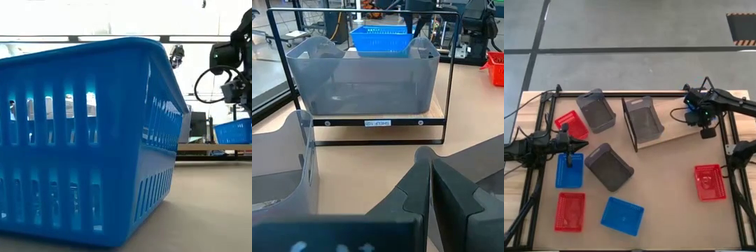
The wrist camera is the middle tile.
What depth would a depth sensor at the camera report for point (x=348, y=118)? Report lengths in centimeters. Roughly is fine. Depth: 32 cm.
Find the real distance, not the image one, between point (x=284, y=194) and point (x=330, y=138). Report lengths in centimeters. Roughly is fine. It's about 10 cm.
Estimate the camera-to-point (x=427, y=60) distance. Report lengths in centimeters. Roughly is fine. Around 27 cm.
